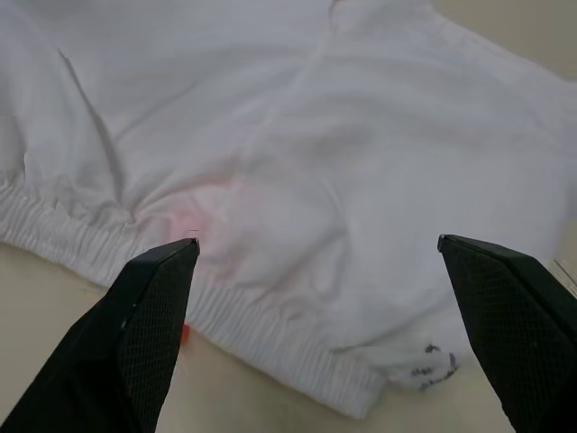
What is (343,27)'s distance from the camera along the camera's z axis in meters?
0.28

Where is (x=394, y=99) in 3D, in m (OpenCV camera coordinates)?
(0.082, -0.087, 0.266)

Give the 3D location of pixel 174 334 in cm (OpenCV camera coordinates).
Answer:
(-2.6, 2.8, 8.2)

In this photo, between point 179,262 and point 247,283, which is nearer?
point 179,262

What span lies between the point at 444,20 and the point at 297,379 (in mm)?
340

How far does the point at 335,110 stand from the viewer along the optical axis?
243 millimetres

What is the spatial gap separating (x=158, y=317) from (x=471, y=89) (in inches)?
12.46

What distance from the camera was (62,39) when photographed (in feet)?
0.67

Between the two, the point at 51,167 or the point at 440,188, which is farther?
the point at 440,188

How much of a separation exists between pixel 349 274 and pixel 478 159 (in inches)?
5.87

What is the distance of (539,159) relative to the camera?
290 millimetres

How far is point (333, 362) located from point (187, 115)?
15.6 centimetres

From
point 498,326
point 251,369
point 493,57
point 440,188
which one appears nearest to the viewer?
point 498,326

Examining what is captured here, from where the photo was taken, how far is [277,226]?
0.19 meters

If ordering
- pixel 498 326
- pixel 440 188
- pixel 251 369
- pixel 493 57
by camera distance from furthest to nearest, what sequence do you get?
1. pixel 493 57
2. pixel 440 188
3. pixel 251 369
4. pixel 498 326

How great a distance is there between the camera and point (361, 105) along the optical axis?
0.25m

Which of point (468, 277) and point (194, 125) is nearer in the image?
point (468, 277)

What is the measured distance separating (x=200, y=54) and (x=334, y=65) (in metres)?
0.10

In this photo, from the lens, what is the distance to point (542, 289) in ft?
0.21

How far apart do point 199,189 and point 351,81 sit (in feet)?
0.48

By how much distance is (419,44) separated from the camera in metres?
0.31

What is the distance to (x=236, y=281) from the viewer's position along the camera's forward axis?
17.4 cm

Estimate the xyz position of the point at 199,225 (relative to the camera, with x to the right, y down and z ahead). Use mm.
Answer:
(-43, 5, 180)
